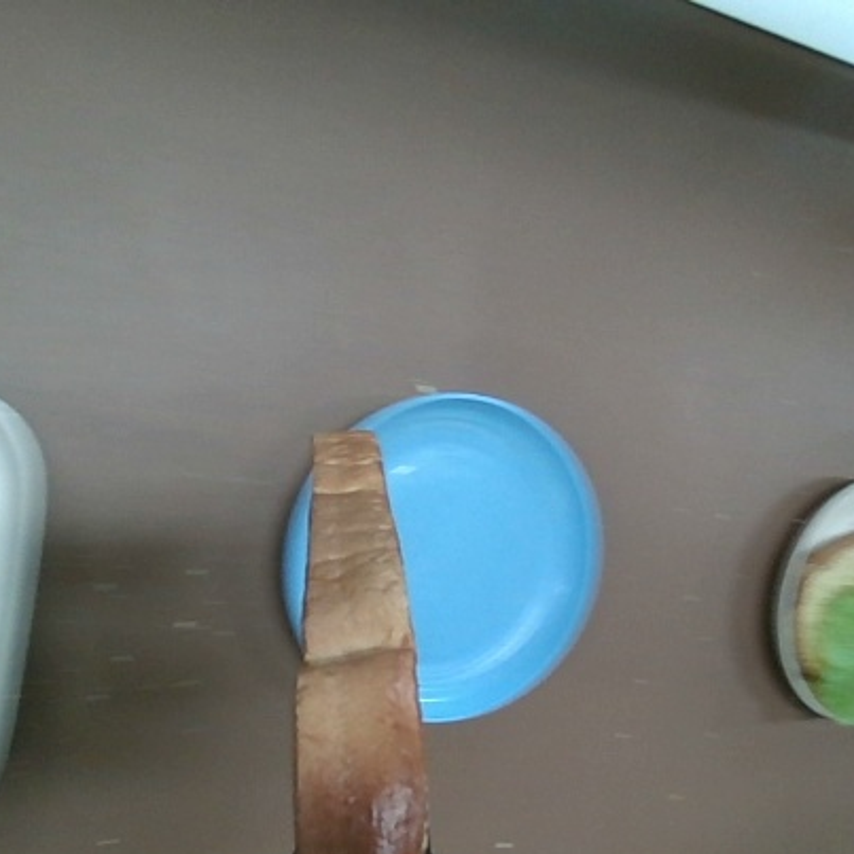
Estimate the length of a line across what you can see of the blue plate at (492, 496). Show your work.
Actual size ≈ 18.9 cm
Edge pixels: (459, 395), (529, 688)
Size in the image = √((529 - 459)² + (688 - 395)²) = 301 px
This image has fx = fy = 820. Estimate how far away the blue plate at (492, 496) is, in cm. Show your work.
Depth = focal length × actual size / size in the image = 820 × 18.9 / 301 = 51.5 cm
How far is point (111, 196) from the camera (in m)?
0.411
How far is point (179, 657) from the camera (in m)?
0.455
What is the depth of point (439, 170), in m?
0.478
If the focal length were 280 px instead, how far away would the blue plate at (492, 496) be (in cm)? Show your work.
Depth = focal length × actual size / size in the image = 280 × 18.9 / 301 = 17.6 cm
